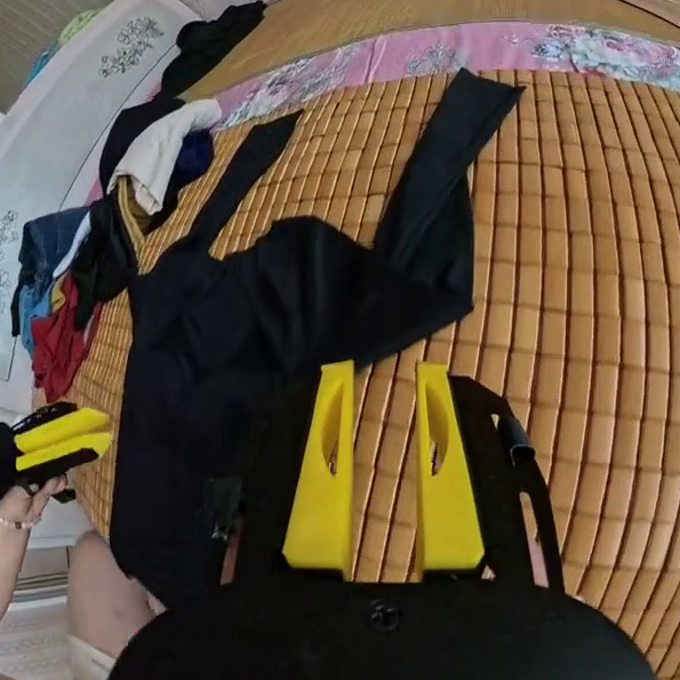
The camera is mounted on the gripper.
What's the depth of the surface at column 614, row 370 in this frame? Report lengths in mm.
It's about 181mm away.

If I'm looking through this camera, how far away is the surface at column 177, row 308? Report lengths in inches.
That's 16.9in.

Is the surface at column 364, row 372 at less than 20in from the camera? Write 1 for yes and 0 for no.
1

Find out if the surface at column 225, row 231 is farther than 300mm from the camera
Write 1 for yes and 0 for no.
1

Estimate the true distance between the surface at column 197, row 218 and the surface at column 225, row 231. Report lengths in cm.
approx 8.8cm

